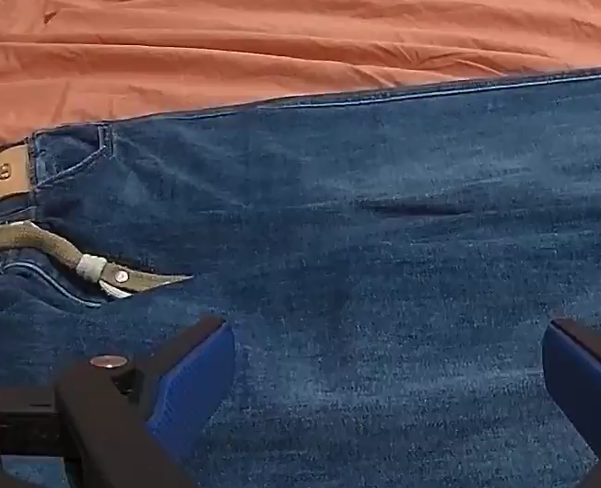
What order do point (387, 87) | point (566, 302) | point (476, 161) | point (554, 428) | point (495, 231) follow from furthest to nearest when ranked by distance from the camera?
1. point (387, 87)
2. point (476, 161)
3. point (495, 231)
4. point (566, 302)
5. point (554, 428)

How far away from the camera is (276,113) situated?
0.58 metres

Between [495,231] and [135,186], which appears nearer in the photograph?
[495,231]

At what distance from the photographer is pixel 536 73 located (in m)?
0.58

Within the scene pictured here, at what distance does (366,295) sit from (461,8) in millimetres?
436

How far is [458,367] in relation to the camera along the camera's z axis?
34.6cm

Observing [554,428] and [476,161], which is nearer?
[554,428]

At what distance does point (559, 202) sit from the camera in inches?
17.59

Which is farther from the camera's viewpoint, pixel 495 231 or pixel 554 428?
pixel 495 231

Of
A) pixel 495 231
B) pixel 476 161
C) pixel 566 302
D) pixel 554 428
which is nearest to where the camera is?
pixel 554 428

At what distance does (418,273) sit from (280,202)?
14.6 centimetres

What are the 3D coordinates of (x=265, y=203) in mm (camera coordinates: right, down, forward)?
(-25, -28, 491)

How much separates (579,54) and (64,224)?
0.48 m

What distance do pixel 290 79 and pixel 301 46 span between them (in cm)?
5.2

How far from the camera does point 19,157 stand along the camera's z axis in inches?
21.61

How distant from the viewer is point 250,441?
31.9 cm

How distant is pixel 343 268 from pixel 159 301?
0.341 ft

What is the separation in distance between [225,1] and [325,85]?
0.25 meters

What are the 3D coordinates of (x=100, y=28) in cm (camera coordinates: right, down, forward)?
(-24.7, -25.3, 77.5)

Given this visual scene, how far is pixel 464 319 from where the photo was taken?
1.187ft

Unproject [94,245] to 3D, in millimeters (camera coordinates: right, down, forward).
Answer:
(-140, 3, 453)

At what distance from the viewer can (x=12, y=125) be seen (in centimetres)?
59.8

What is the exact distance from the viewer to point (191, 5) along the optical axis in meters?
0.80
